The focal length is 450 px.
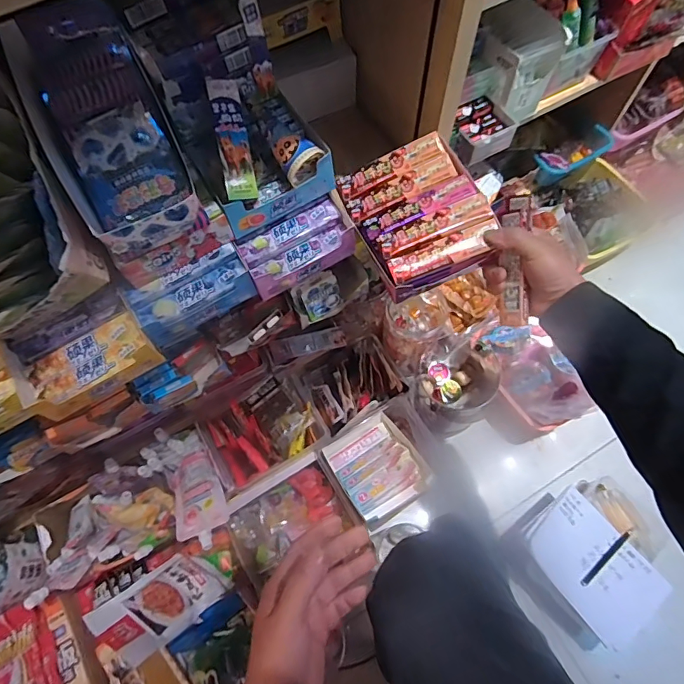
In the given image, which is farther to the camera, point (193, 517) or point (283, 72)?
point (193, 517)

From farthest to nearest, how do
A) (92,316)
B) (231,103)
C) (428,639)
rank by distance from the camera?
(92,316), (231,103), (428,639)

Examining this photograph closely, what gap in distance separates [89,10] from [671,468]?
671 millimetres

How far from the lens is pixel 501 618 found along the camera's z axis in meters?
0.42

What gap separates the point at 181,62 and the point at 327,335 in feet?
1.75

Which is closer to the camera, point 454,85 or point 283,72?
point 454,85

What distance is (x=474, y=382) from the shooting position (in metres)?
0.92

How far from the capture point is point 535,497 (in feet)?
2.89

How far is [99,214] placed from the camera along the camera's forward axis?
447mm

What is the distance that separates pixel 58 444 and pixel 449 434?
0.66m

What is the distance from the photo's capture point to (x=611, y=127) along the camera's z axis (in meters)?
1.07

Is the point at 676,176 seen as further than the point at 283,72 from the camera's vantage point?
Yes

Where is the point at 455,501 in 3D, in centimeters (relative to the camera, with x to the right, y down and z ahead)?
(21.5, 30.2, 86.0)

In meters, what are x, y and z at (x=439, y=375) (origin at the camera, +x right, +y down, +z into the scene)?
(0.207, 0.072, 0.963)

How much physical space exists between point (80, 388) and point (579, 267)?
0.94 m

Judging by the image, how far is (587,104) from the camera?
1.05 meters

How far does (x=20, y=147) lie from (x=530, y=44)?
72.7 cm

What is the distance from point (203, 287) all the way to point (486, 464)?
0.67 meters

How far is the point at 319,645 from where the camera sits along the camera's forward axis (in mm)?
384

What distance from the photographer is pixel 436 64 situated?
0.47m

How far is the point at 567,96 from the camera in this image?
2.669 feet

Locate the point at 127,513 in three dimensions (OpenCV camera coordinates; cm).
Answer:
(-36.7, 29.3, 77.7)

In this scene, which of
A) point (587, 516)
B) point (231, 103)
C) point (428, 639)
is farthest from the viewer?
point (587, 516)
